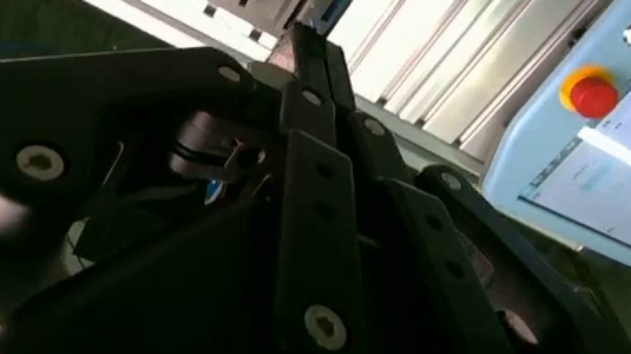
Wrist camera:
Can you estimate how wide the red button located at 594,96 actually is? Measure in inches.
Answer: Roughly 1.1 inches
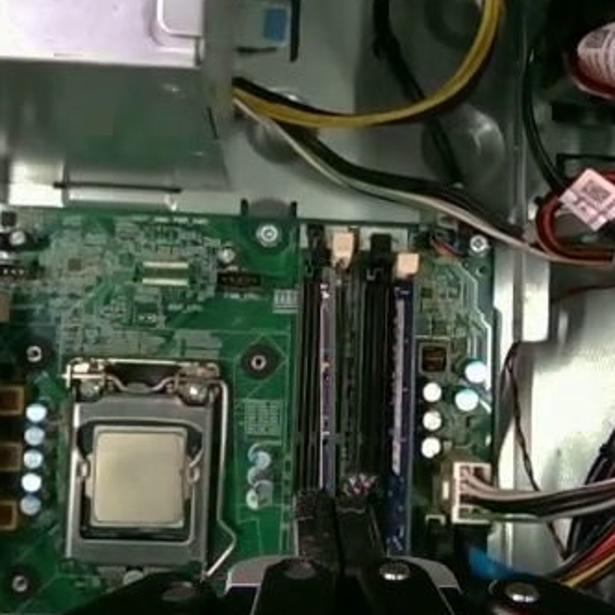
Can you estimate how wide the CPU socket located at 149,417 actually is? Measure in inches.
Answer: Roughly 1.8 inches
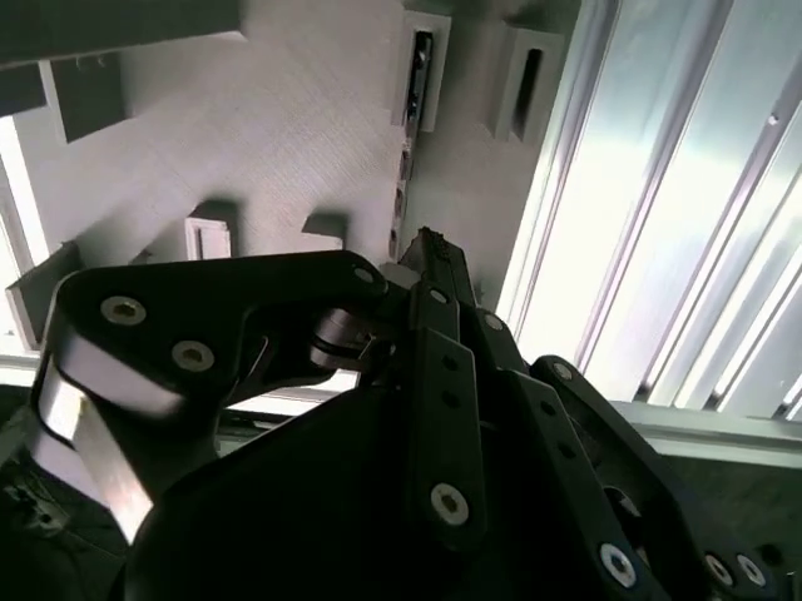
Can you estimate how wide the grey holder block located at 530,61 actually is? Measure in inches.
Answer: Roughly 0.8 inches
